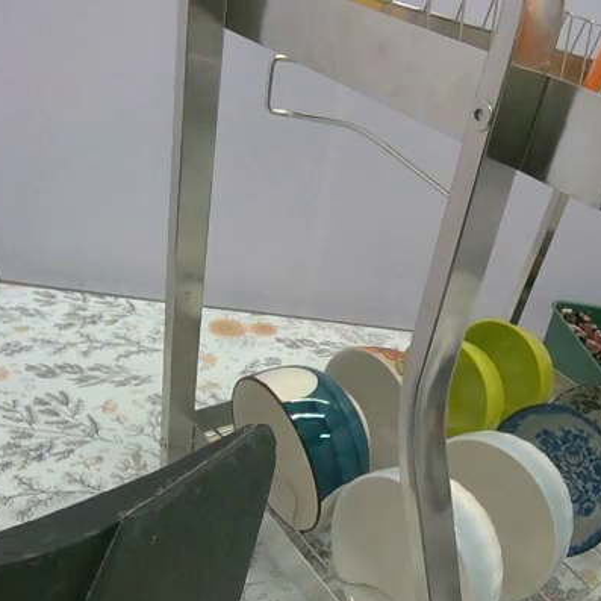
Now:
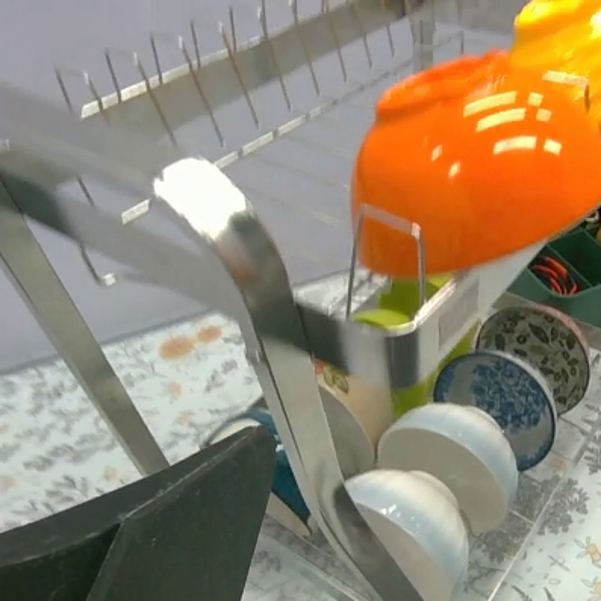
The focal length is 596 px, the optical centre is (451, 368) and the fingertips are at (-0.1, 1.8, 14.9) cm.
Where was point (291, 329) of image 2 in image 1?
[523, 113]
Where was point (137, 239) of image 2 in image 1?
[360, 31]
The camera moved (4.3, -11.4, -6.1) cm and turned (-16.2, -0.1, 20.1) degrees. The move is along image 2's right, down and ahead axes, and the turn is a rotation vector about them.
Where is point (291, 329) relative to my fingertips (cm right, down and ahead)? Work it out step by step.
Match in image 1: (523, 113)
Lens distortion: small
Corrected for the turn = (523, 113) rotated by (16.2, 0.1, -20.1) degrees = (395, -130)
Shift in y = -130 − 329 = -459 px
Pixels from centre = -130 − 368 = -498 px
Depth = (focal length × move down − pixels from centre × move ahead) / shift = (596 × (-11.4) − (-498) × (-6.1)) / (-459) = (-6794.4 − 3037.8) / (-459) = -9832.2 / (-459) = 21.4 cm
Right of the camera = (x − centre x) × depth / focal length = (291 − 451) × 21.4 / 596 = -5.7 cm
Down from the camera = (y − centre y) × depth / focal length = (329 − 368) × 21.4 / 596 = -1.4 cm
Offset = (right, down, depth) − fingertips = (-5.7, -1.4, 21.4) − (-0.1, 1.8, 14.9) = (-5.6, -3.2, 6.5) cm
Would closing now pinch that exact spot? no
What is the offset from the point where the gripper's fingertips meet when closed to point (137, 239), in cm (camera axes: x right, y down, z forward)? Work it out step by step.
Match in image 1: (360, 31)
Lens distortion: small
Corrected for the turn = (360, 31) rotated by (16.2, 0.1, -20.1) degrees = (171, -167)
Shift in y = -167 − 239 = -406 px
Pixels from centre = -167 − 368 = -535 px
Depth = (focal length × move down − pixels from centre × move ahead) / shift = (596 × (-11.4) − (-535) × (-6.1)) / (-406) = (-6794.4 − 3263.5) / (-406) = -10057.9 / (-406) = 24.8 cm
Right of the camera ≈ -13.2 cm
Down from the camera ≈ -5.4 cm
Offset = (right, down, depth) − fingertips = (-13.2, -5.4, 24.8) − (-0.1, 1.8, 14.9) = (-13.1, -7.2, 9.9) cm
Would closing now pinch that exact spot? no
